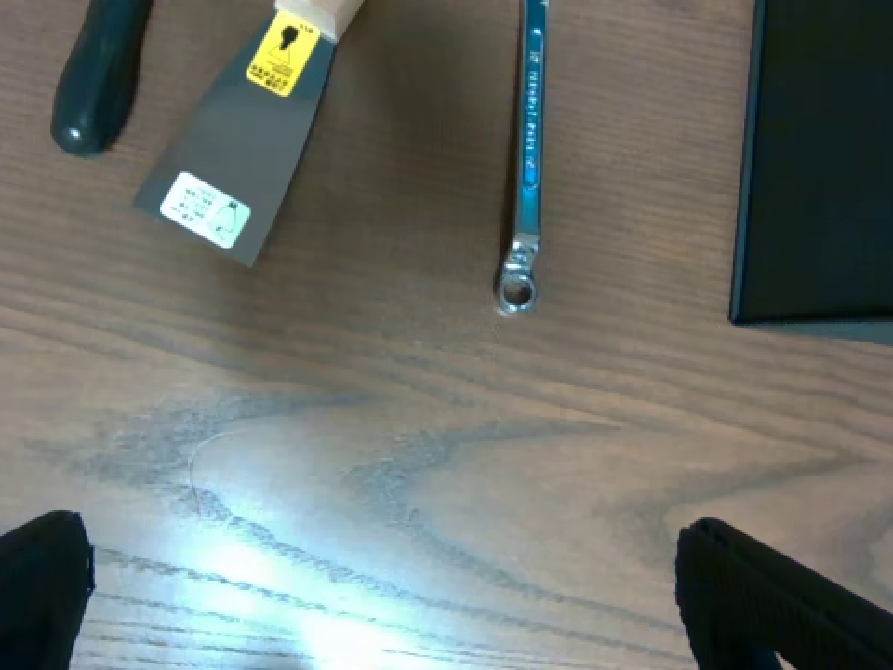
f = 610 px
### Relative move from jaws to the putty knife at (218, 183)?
0.063 metres to the left, 0.024 metres up and 0.159 metres forward

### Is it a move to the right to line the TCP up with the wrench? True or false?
True

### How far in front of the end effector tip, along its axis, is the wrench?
0.156 metres

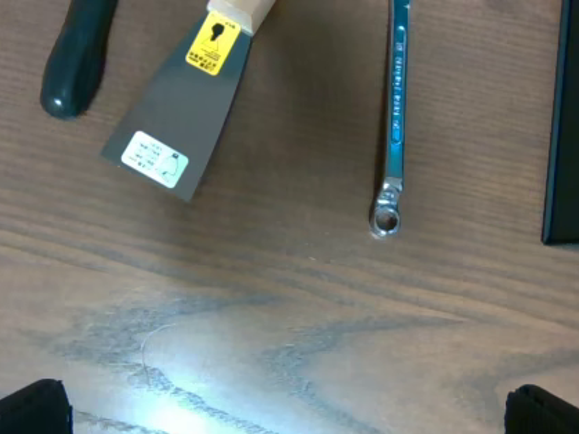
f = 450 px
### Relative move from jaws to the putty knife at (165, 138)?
0.063 metres to the left, 0.022 metres up and 0.158 metres forward

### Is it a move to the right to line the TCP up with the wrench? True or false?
True

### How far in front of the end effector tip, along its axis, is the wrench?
0.155 metres

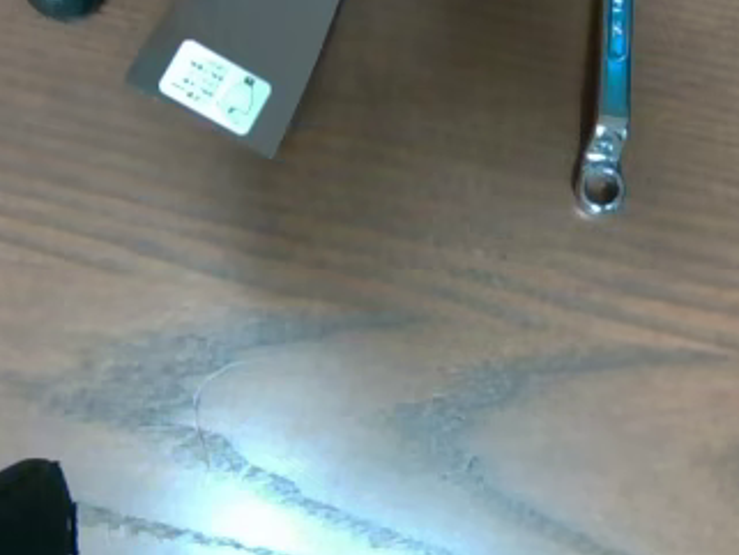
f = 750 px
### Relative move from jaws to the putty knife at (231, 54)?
0.063 metres to the left, 0.024 metres up and 0.158 metres forward

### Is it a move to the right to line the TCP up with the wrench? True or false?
True

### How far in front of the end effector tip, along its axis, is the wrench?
0.156 metres

